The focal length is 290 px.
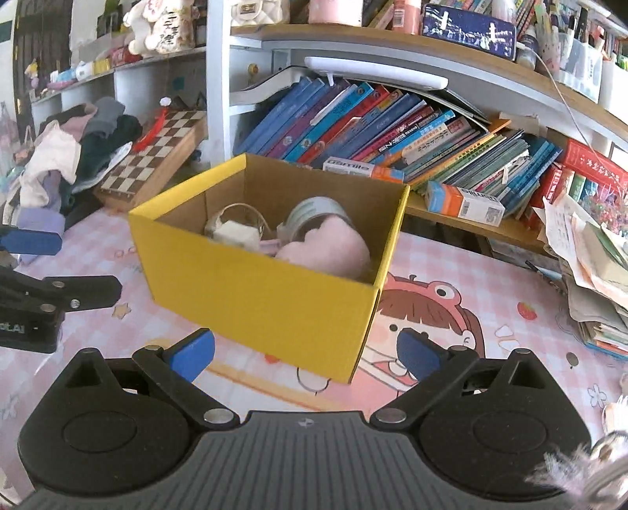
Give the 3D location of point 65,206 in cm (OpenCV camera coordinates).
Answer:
(-47.0, -10.8, 43.1)

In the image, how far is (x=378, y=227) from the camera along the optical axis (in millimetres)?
373

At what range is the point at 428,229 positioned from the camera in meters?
0.510

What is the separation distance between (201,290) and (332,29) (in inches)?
16.63

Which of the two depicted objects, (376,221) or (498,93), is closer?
(376,221)

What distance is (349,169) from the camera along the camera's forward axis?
1.610 feet

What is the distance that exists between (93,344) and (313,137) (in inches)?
19.76

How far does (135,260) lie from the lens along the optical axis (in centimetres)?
37.1

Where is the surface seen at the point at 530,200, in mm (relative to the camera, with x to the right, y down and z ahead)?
(445, -118, 439)

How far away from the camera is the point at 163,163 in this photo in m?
0.481

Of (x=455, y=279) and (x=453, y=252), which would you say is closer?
(x=455, y=279)

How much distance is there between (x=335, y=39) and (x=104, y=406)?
0.570 meters

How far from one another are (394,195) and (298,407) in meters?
0.263

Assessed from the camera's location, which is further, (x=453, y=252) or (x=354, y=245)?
(x=453, y=252)

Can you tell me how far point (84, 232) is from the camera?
1.390 feet

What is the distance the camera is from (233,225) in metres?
0.302

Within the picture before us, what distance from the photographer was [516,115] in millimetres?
420

